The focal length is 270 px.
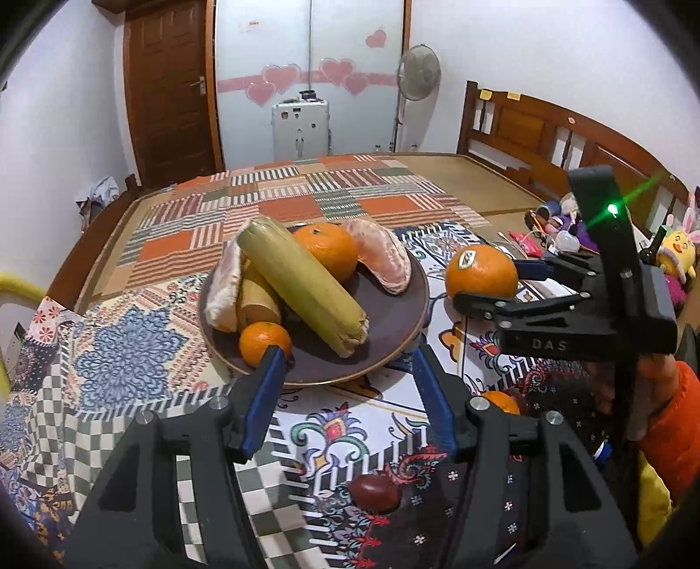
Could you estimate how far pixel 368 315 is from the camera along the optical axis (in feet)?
0.696

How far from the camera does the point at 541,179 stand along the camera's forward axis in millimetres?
1025

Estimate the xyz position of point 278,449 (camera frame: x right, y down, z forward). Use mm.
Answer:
(-44, 102, 137)

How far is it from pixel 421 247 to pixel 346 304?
0.174 metres

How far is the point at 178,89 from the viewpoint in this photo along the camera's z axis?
1.562 metres

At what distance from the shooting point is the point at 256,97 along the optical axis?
1526 mm

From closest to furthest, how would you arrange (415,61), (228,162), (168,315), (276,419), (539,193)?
(276,419), (168,315), (539,193), (415,61), (228,162)

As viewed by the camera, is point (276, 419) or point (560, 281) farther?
point (560, 281)

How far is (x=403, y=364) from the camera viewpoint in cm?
18.8

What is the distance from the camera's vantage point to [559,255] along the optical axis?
0.198 metres

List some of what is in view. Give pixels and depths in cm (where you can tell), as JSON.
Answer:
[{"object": "small orange", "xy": [496, 401]}, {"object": "dark date", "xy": [374, 492], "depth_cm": 10.7}, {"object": "wooden headboard", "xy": [546, 131], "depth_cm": 89.0}, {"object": "brown plate", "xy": [393, 350], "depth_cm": 16.7}, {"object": "yellow-green stalk", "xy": [302, 285], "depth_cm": 16.7}, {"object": "small tangerine", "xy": [262, 345]}]

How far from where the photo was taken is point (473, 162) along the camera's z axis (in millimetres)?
1392

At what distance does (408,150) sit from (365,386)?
2276 mm

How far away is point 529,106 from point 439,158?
630mm

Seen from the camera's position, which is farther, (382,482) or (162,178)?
(162,178)

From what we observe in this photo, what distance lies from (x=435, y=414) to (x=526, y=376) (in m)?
0.149

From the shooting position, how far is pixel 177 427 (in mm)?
62

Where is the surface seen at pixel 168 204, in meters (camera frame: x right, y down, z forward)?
(-0.720, -0.306, 0.850)
